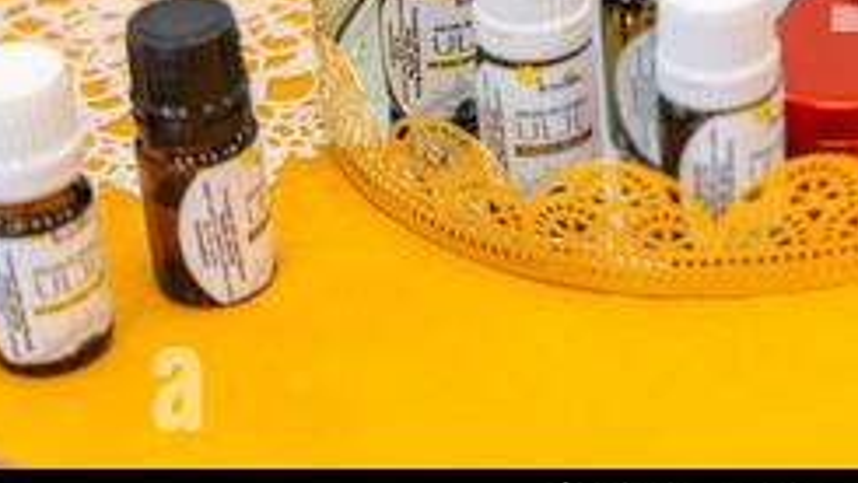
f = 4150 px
The black cap bottle at [197, 152] — depth?
1: 0.52 meters
2: 0.34 meters
3: 0.80 meters
3
From where this photo was taken, how far away is the golden tray at [656, 208]?
1: 2.47 meters
2: 1.18 meters
3: 0.81 meters
4: 1.70 meters
3
Depth estimate for the white cap bottle at [29, 211], please.
1: 0.79 meters
2: 1.31 meters
3: 2.19 meters
1
